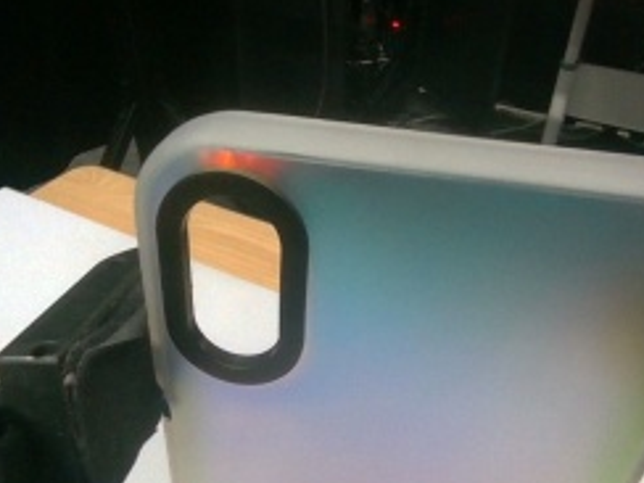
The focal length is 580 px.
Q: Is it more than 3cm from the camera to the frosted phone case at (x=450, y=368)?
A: Yep
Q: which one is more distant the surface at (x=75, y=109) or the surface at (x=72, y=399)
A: The surface at (x=75, y=109)
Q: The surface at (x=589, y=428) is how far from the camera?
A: Around 7.4cm
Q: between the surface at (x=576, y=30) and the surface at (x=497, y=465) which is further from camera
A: The surface at (x=576, y=30)
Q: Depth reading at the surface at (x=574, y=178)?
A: Around 6.0cm
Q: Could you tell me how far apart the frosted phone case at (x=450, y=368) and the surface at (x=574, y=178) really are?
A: Around 2.8cm
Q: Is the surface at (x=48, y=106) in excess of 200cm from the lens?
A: Nope
